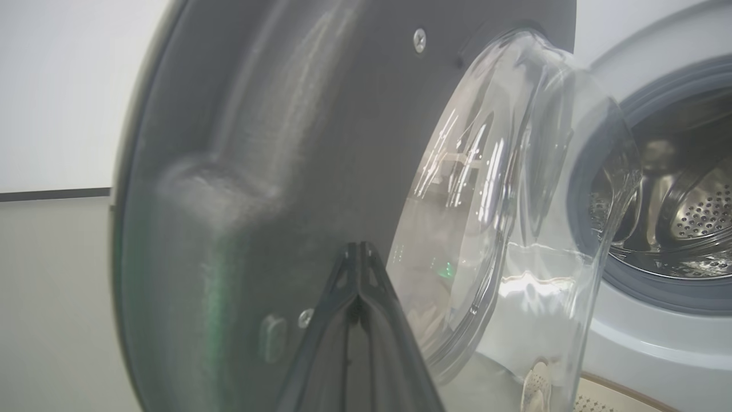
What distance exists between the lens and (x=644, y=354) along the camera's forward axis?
432 mm

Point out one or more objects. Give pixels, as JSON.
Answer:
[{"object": "washing machine door", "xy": [257, 142]}]

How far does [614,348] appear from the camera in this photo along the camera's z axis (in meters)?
0.453

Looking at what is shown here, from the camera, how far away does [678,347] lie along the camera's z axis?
0.416 metres
